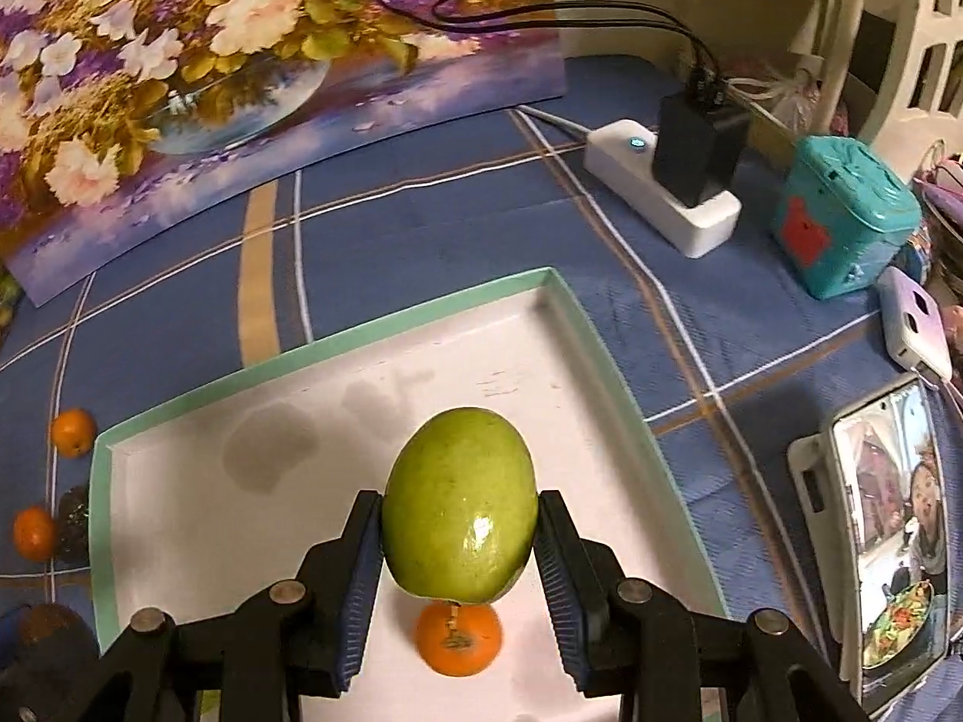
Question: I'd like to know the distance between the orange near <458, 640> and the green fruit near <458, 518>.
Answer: 3.5 in

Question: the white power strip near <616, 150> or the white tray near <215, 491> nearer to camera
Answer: the white tray

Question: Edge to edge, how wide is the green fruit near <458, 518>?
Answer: 1.4 in

